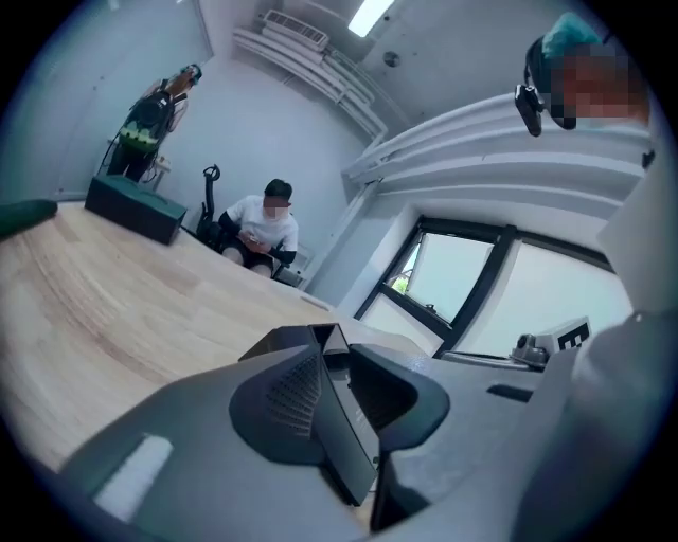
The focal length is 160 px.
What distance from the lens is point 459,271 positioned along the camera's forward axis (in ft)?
3.830

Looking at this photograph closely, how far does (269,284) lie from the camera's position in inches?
17.74

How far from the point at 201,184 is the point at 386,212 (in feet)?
7.666

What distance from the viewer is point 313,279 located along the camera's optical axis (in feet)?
7.971

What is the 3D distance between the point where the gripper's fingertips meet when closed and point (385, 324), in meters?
1.460

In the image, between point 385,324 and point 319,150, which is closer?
point 385,324

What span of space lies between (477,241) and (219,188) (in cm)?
284.5

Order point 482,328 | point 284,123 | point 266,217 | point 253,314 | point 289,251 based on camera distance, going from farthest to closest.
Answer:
point 284,123 > point 289,251 > point 266,217 > point 482,328 > point 253,314

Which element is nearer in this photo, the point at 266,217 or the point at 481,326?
the point at 481,326

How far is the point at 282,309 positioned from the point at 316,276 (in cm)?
202.2

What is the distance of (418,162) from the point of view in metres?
1.124

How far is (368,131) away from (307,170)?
1.029 meters

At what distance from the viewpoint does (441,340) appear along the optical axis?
0.944 m

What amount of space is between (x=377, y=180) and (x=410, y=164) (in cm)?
66.0

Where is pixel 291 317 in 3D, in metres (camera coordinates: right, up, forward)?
(-0.110, -0.117, 0.365)

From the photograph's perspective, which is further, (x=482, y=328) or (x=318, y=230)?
(x=318, y=230)

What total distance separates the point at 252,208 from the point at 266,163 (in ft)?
4.034

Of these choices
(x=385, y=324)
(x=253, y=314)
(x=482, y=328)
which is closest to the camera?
(x=253, y=314)

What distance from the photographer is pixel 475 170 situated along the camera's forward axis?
0.866 metres

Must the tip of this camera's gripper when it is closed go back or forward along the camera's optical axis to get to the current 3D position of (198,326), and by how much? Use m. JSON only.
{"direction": "forward", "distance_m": 0.062}

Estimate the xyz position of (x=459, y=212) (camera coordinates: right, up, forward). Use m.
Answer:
(0.986, 0.456, 1.086)

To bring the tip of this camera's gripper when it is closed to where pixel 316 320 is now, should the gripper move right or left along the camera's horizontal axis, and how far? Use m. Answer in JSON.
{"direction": "left", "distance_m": 0.069}

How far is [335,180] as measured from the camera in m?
2.168

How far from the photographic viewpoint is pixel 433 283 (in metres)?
1.365

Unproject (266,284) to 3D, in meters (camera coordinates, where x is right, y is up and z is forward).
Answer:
(-0.206, -0.047, 0.435)

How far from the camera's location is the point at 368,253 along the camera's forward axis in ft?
5.218

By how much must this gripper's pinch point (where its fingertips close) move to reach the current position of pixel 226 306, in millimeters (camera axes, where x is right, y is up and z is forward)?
(-206, -15, 136)
